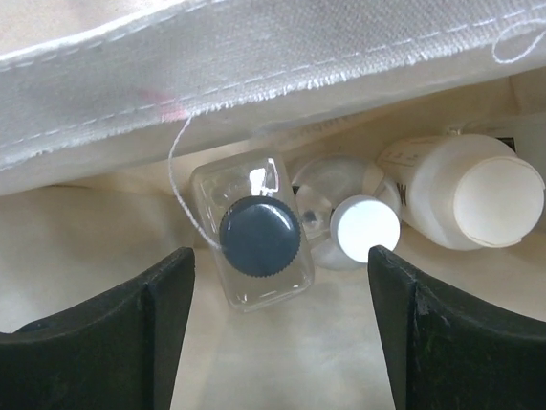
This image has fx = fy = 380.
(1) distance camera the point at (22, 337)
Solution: approximately 63mm
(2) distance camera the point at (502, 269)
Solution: approximately 236mm
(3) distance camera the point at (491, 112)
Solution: approximately 322mm
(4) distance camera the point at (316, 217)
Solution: approximately 225mm
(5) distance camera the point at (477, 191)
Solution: approximately 187mm
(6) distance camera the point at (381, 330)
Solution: approximately 132mm
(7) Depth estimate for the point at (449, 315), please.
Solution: approximately 78mm
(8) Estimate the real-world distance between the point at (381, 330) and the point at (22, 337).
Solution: approximately 108mm
